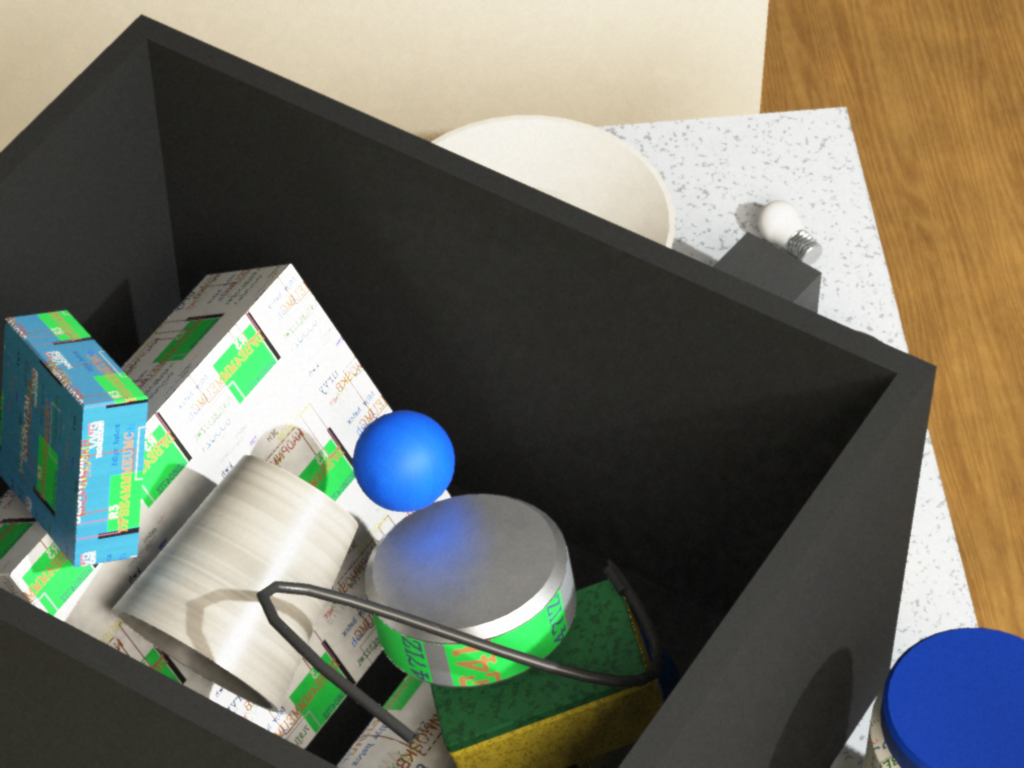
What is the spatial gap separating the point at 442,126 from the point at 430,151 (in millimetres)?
683

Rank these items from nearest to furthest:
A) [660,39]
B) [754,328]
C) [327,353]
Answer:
1. [754,328]
2. [327,353]
3. [660,39]

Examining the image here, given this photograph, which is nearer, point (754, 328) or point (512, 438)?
point (754, 328)

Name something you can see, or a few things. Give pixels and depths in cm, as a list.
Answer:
- box (72, 437): 122.1 cm
- cup (227, 576): 123.4 cm

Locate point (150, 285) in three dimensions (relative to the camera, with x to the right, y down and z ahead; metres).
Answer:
(-0.173, -0.047, 1.477)

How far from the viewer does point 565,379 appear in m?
1.377

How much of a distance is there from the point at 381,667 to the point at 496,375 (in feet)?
0.477

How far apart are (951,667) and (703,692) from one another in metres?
0.140

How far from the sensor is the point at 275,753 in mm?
1130

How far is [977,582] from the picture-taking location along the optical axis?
245.0 cm

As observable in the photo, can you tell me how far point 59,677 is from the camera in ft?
3.860

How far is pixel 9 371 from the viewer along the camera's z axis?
4.175 feet

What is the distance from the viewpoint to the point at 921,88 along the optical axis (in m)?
2.814

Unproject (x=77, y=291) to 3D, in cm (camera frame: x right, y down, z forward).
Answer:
(-20.0, -4.3, 141.7)

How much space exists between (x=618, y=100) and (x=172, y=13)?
0.987 feet

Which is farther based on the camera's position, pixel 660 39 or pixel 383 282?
pixel 660 39

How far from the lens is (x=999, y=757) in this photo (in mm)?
1210

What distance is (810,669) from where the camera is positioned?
1.274m
